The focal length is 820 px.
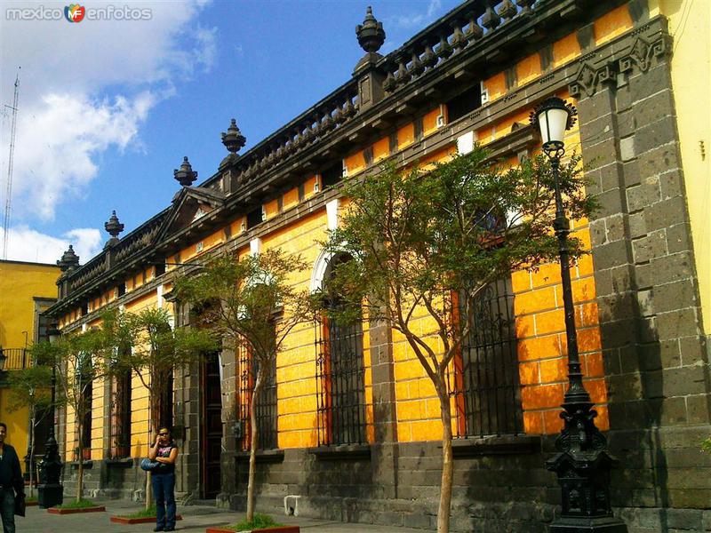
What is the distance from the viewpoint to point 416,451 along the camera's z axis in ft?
43.0

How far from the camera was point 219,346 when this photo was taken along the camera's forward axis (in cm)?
1662

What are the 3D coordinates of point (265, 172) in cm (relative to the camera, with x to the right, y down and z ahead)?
(-201, -209, 1825)

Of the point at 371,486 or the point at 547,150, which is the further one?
the point at 371,486

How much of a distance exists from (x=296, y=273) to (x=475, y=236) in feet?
25.9

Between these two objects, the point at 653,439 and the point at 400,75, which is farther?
the point at 400,75

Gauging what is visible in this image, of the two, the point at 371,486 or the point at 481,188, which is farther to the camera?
the point at 371,486

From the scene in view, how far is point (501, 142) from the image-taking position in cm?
1199

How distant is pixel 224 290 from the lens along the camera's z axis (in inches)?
527

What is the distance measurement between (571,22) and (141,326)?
37.0ft

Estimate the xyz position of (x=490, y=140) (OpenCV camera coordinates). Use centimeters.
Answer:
(205, -192, 1247)

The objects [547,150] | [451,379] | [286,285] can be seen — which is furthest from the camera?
[286,285]

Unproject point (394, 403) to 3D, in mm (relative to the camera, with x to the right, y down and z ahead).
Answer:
(649, 2306, 13727)

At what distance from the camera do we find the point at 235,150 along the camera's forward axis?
20172 mm

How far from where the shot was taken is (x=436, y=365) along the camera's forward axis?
9.30 metres

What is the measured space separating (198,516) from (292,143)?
8.04 m

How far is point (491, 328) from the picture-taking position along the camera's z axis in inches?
480

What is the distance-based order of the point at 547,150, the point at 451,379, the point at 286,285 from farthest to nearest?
the point at 286,285 → the point at 451,379 → the point at 547,150

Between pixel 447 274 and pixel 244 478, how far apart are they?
10287 mm

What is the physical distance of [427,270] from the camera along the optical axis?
29.8ft

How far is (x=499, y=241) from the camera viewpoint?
34.3ft

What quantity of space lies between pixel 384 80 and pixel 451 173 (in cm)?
653

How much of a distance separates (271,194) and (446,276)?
9.37 metres
